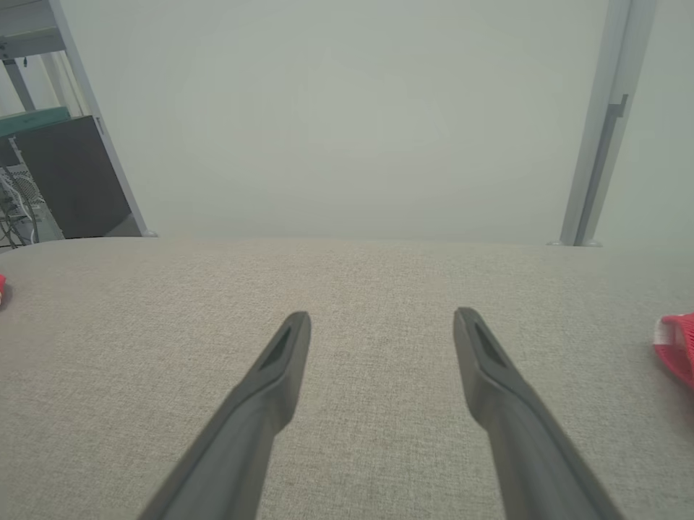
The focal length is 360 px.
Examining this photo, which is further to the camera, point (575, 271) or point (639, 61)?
point (639, 61)

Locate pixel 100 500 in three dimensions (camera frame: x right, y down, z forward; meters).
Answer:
(-0.132, 0.129, 0.196)

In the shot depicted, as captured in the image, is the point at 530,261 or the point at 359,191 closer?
the point at 530,261

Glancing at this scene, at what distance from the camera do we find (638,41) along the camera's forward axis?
474 mm

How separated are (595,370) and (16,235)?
143.7cm

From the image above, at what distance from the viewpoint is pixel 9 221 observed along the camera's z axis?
3.443ft

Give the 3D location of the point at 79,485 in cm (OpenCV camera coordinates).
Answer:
(-14.8, 12.5, 20.4)

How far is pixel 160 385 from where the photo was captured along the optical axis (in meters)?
0.256

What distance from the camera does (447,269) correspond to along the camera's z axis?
361 mm

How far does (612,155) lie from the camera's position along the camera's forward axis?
0.559 meters

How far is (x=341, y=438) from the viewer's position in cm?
20.7

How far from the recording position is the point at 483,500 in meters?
0.173

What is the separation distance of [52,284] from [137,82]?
44.0cm

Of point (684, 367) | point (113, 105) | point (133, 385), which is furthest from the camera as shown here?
point (113, 105)

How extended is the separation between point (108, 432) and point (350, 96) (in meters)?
0.564

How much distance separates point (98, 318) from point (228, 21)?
20.15 inches

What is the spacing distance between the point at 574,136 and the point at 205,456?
2.251ft

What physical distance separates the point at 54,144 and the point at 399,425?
1297 mm

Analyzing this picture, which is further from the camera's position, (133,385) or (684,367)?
(133,385)

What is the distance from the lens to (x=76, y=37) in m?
0.658

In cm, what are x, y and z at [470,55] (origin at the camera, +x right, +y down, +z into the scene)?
(19.3, -32.1, 54.0)

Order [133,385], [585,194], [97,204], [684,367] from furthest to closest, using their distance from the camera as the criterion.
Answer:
[97,204] > [585,194] > [133,385] > [684,367]

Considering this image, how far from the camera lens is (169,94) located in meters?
0.677
